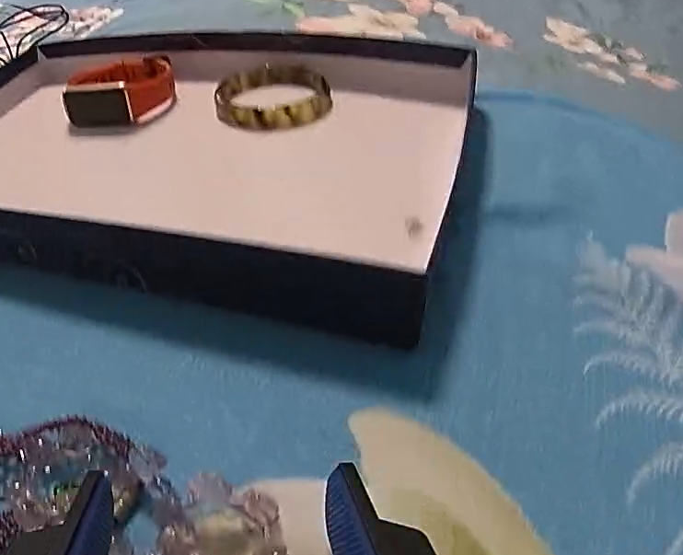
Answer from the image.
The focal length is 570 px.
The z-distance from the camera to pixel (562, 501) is 13.5 centimetres.
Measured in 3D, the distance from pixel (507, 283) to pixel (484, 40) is 48.8 centimetres.
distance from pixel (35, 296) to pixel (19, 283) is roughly 1.4 centimetres
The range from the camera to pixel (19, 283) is 19.8 centimetres.
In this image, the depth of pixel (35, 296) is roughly 19.2 centimetres.
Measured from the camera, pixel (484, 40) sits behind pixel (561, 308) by 40.2 centimetres.
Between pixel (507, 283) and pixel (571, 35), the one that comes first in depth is pixel (507, 283).
